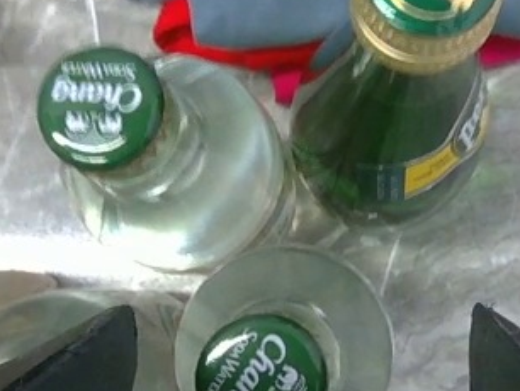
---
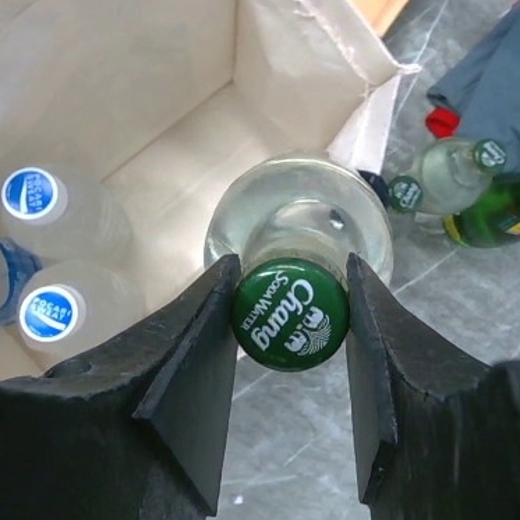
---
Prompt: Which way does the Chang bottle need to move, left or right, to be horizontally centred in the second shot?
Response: left

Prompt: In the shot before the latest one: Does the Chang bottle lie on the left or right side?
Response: left

